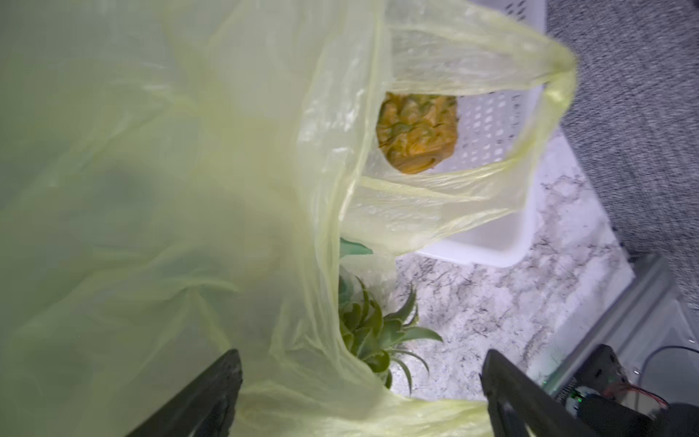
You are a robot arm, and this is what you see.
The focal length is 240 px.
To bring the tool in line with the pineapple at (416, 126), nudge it right.
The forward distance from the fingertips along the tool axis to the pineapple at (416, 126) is 157 millimetres.
